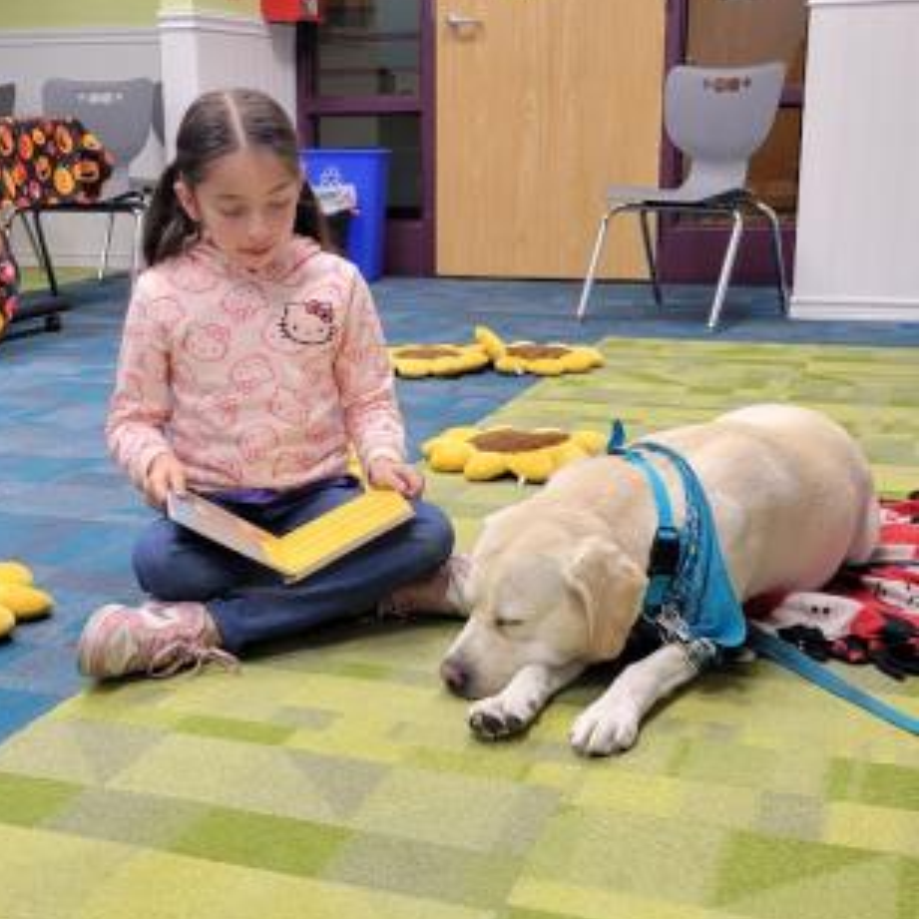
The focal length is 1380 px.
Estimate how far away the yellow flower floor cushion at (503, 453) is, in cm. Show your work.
Edge pixels: (424, 446), (597, 452)
Actual size ≈ 34.4 cm
Size in the image = √((597 - 424)² + (452 - 446)²) = 173 px
Depth = focal length · actual size / size in the image = 1380 · 34.4 / 173 = 274.4 cm
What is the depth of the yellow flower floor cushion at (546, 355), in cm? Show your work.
Edge pixels: (474, 339), (603, 362)
Actual size ≈ 36.5 cm
Size in the image = √((603 - 474)² + (362 - 339)²) = 131 px
Depth = focal length · actual size / size in the image = 1380 · 36.5 / 131 = 384.5 cm
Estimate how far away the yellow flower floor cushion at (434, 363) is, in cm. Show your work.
Edge pixels: (392, 363), (489, 357)
Actual size ≈ 26.9 cm
Size in the image = √((489 - 392)² + (363 - 357)²) = 97 px
Depth = focal length · actual size / size in the image = 1380 · 26.9 / 97 = 382.7 cm
